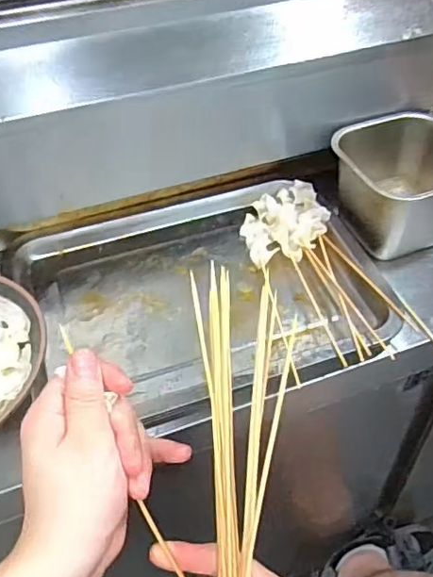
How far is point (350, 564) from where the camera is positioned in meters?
0.796

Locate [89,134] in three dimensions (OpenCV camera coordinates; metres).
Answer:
(-0.143, -0.174, 0.647)

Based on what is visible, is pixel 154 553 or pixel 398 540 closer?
pixel 154 553

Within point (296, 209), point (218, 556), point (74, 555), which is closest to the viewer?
point (74, 555)

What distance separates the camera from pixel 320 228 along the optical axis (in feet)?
1.897

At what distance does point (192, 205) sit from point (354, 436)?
39.7cm

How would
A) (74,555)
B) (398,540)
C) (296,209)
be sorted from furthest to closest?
(398,540), (296,209), (74,555)

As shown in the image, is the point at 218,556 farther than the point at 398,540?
No

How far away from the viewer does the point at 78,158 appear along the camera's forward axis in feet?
2.148

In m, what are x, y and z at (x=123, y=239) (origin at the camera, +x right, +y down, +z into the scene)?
(-0.102, -0.054, 0.627)

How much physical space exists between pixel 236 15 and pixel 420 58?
333 mm

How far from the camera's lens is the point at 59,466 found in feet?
1.057

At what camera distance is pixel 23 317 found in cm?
46.4

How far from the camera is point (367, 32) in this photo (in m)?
0.560

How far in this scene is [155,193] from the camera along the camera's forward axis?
2.091 feet

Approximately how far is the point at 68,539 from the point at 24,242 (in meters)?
0.363

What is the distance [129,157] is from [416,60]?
402mm

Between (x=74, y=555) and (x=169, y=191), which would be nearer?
(x=74, y=555)

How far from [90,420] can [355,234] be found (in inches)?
14.96

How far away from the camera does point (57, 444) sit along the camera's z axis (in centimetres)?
32.7

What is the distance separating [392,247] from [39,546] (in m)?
0.432

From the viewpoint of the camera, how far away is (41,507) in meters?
0.320

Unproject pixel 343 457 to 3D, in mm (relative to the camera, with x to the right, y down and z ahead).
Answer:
(183, 244, 800)
